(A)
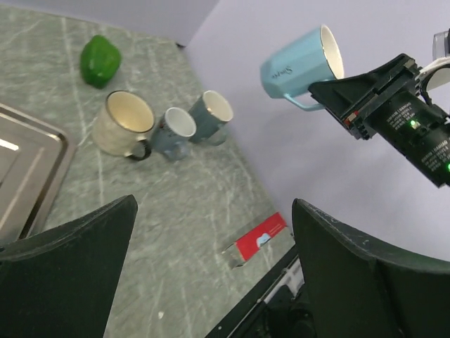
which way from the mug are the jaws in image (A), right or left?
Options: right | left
left
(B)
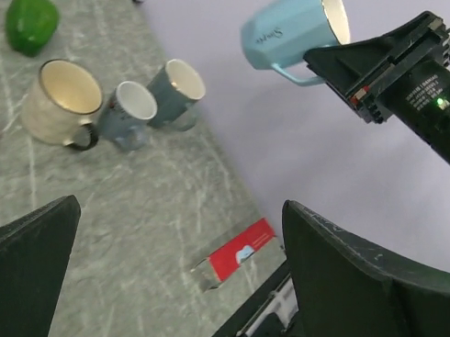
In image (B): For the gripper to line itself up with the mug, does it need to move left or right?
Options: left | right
right
